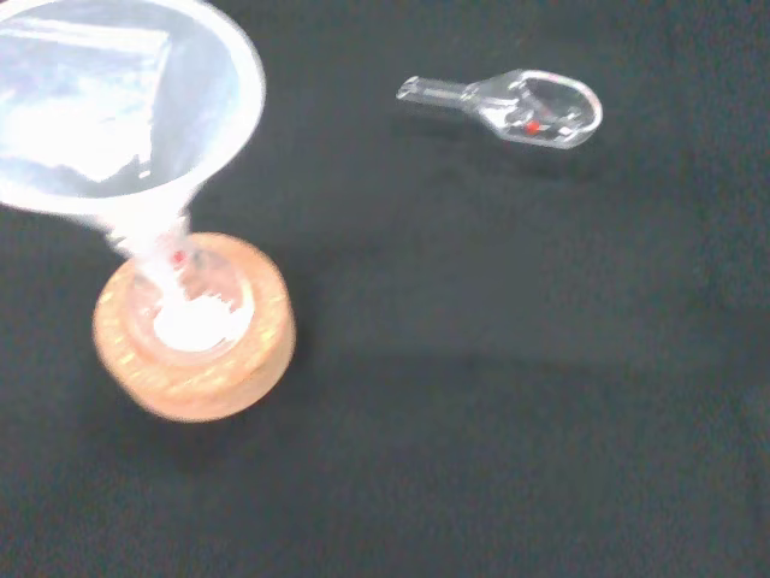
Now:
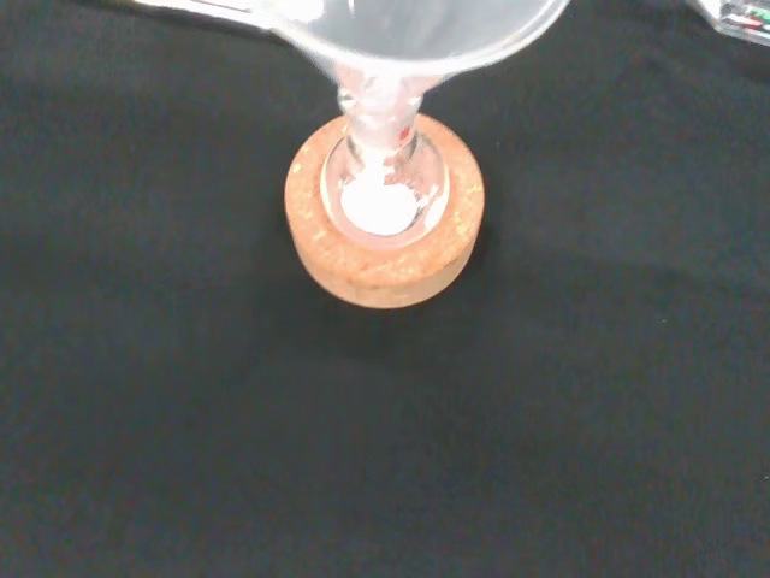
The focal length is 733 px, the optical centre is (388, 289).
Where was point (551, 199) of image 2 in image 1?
[365, 299]
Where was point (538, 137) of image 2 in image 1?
[350, 245]
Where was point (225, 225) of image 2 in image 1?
[50, 359]
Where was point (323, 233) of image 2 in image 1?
[131, 355]
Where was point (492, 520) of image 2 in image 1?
out of view
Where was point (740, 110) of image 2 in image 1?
[530, 203]
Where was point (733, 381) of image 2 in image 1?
[540, 451]
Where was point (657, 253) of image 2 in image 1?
[464, 339]
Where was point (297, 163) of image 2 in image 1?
[108, 292]
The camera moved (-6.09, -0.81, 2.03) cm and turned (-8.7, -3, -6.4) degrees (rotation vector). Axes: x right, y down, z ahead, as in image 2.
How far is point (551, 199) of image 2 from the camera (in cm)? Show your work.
In image 1: (365, 299)
Lens distortion: small
Corrected for the turn = (365, 299) rotated by (8.7, 3, 6.4) degrees = (409, 187)
Shift in x = 409 − 551 = -142 px
Pixels from centre = 409 − 388 = 21 px
Depth = (focal length × move right − pixels from centre × move ahead) ÷ shift = (733 × (-6.09) − 21 × 2.03) ÷ (-142) = (-4463.97 − 42.63) ÷ (-142) = -4506.6 ÷ (-142) = 31.7 cm
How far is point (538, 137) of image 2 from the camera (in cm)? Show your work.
In image 1: (350, 245)
Lens distortion: small
Corrected for the turn = (350, 245) rotated by (8.7, 3, 6.4) degrees = (400, 130)
Shift in x = 400 − 538 = -138 px
Pixels from centre = 400 − 388 = 12 px
Depth = (focal length × move right − pixels from centre × move ahead) ÷ shift = (733 × (-6.09) − 12 × 2.03) ÷ (-138) = (-4463.97 − 24.36) ÷ (-138) = -4488.33 ÷ (-138) = 32.5 cm
